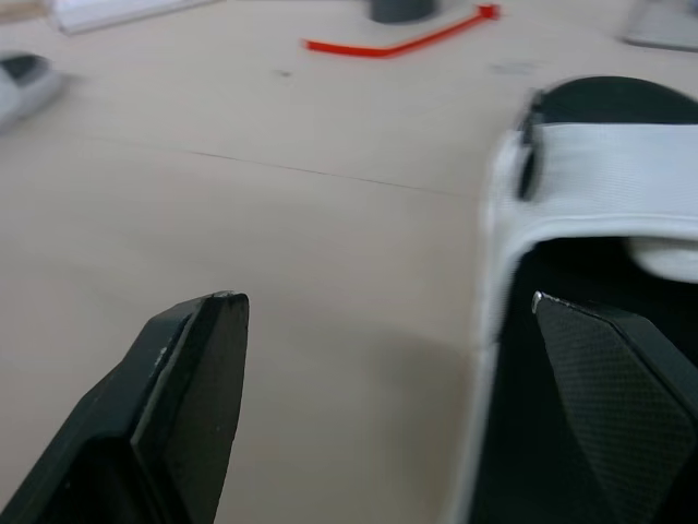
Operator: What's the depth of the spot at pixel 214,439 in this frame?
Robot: around 7.2 cm
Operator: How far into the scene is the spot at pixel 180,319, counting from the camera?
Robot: around 7.3 cm
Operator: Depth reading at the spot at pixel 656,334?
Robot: around 7.1 cm
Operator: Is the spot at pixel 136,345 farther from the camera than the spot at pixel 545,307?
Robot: nope
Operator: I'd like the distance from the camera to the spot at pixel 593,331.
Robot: around 7.8 cm
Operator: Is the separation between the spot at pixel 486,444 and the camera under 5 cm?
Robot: nope
